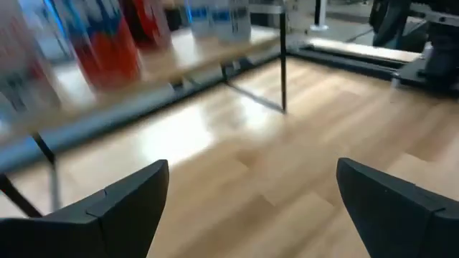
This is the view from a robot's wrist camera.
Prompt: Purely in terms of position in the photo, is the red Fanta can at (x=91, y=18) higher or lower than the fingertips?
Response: Higher.

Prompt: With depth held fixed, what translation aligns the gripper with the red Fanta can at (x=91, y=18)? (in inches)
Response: left: 5.7; up: 3.2

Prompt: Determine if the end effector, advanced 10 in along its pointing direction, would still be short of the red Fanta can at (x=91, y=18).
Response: Nope.

